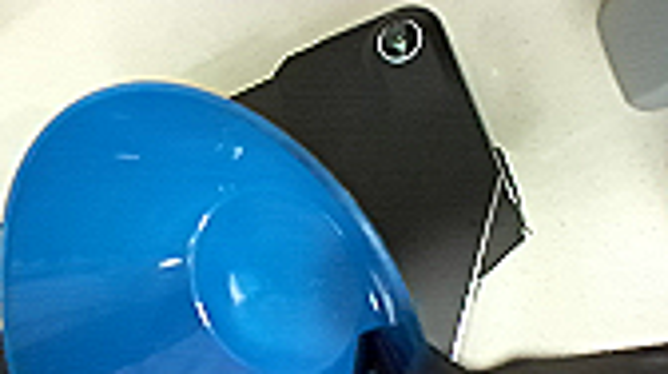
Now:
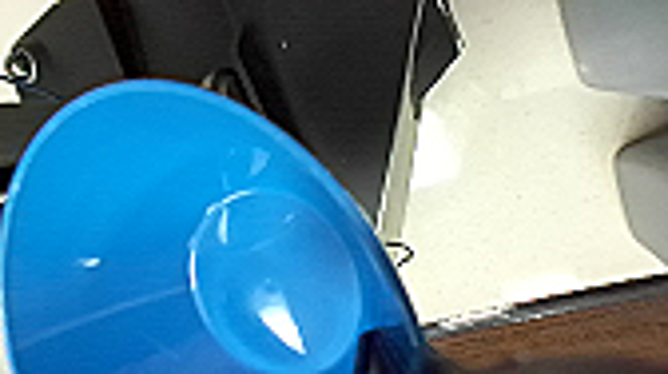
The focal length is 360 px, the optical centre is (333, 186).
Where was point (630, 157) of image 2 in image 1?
out of view
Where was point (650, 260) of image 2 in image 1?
out of view
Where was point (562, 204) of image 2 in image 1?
out of view
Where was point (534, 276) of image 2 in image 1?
out of view
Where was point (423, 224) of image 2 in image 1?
out of view
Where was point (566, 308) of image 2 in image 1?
out of view
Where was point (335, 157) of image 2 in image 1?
hidden
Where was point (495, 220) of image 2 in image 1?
out of view
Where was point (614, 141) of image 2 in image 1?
out of view
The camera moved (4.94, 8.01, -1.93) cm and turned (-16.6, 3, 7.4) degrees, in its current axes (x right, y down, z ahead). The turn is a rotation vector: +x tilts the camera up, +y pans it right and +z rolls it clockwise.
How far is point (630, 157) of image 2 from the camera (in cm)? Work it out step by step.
Same point in image 1: out of view, so can't triangulate
Depth: about 59.5 cm
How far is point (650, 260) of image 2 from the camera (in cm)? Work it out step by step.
Same point in image 1: out of view, so can't triangulate
Depth: about 68.2 cm
